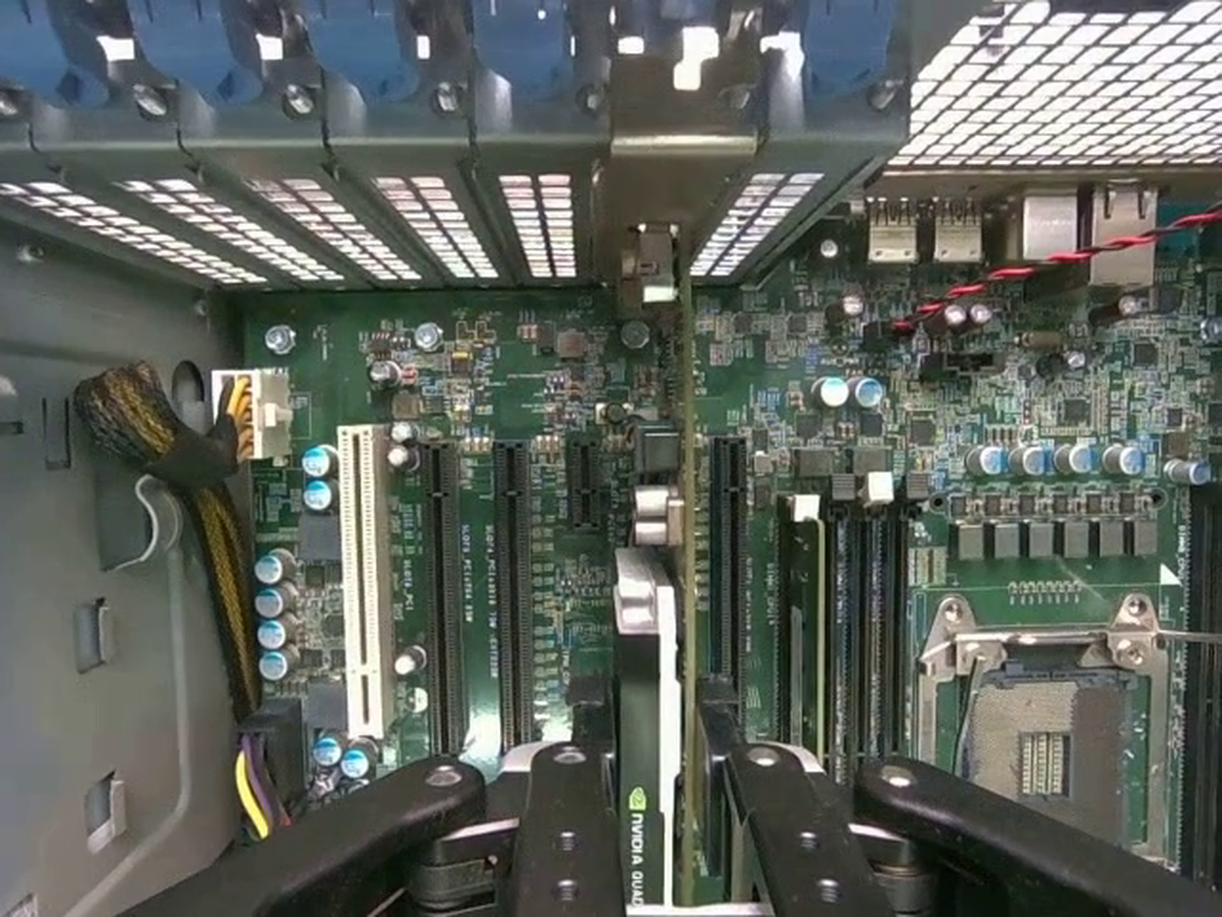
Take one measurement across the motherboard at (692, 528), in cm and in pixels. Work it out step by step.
Actual size ≈ 27.5 cm
Endpoints: (254, 504), (1191, 557)
Size in the image = √((1191 − 254)² + (557 − 504)²) = 938 px
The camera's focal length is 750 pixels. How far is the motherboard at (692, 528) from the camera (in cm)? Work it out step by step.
Depth = focal length × actual size ÷ size in the image = 750 × 27.5 ÷ 938 = 22.0 cm
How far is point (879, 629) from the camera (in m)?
0.219
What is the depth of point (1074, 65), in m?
0.126
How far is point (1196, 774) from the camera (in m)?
0.222
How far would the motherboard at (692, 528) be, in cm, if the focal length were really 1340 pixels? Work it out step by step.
Depth = focal length × actual size ÷ size in the image = 1340 × 27.5 ÷ 938 = 39.3 cm
